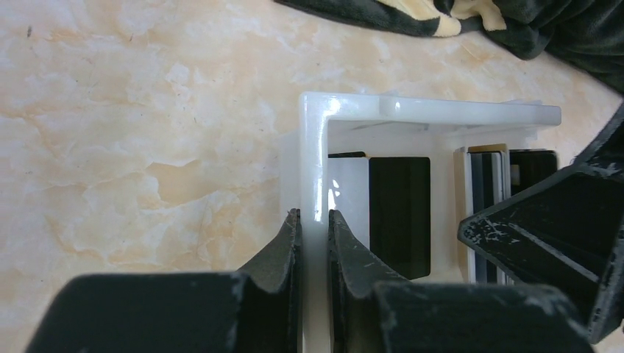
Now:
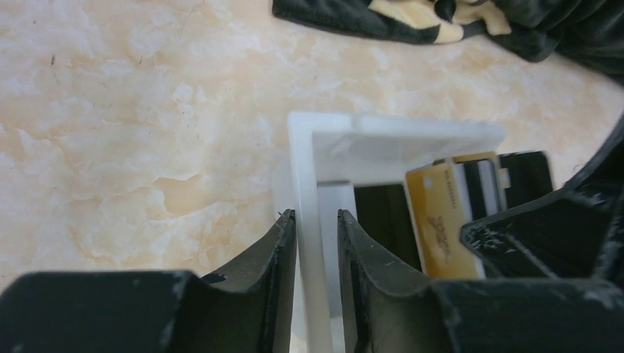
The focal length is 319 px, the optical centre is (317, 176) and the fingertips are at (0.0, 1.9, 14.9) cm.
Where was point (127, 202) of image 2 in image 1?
[116, 189]
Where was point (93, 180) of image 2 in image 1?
[76, 164]
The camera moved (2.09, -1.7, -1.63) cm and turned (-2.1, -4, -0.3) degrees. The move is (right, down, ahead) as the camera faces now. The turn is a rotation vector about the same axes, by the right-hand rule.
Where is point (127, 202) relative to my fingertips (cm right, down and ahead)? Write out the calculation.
Match in image 1: (116, 189)
Lens distortion: small
With the camera's turn undone = (116, 189) rotated by (2.1, 4, 0.3) degrees = (146, 176)
Disparity in y = 176 − 202 = -26 px
Pixels from centre = 176 − 176 = 0 px
Depth = (focal length × move down − pixels from centre × move ahead) / disparity = (319 × (-1.7) − 0 × (-1.63)) / (-26) = (-542.3 − 0) / (-26) = -542.3 / (-26) = 20.9 cm
Right of the camera = (x − centre x) × depth / focal length = (127 − 317) × 20.9 / 319 = -12.4 cm
Down from the camera = (y − centre y) × depth / focal length = (202 − 176) × 20.9 / 319 = 1.7 cm
Offset = (right, down, depth) − fingertips = (-12.4, 1.7, 20.9) − (0.0, 1.9, 14.9) = (-12.4, -0.2, 6.0) cm
Between the fingers? no
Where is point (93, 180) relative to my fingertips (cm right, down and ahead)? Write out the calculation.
Match in image 1: (76, 164)
Lens distortion: small
With the camera's turn undone = (76, 164) rotated by (2.1, 4, 0.3) degrees = (109, 152)
Disparity in y = 152 − 180 = -28 px
Pixels from centre = 152 − 176 = -24 px
Depth = (focal length × move down − pixels from centre × move ahead) / disparity = (319 × (-1.7) − (-24) × (-1.63)) / (-28) = (-542.3 − 39.12) / (-28) = -581.42 / (-28) = 20.8 cm
Right of the camera ≈ -14.8 cm
Down from the camera ≈ 0.3 cm
Offset = (right, down, depth) − fingertips = (-14.8, 0.3, 20.8) − (0.0, 1.9, 14.9) = (-14.8, -1.6, 5.9) cm
Between the fingers? no
